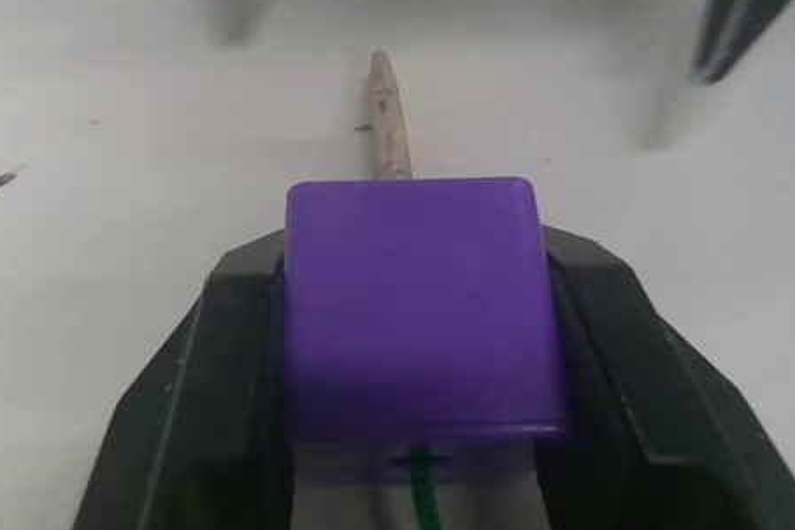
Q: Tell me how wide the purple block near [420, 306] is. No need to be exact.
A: roughly 3 cm
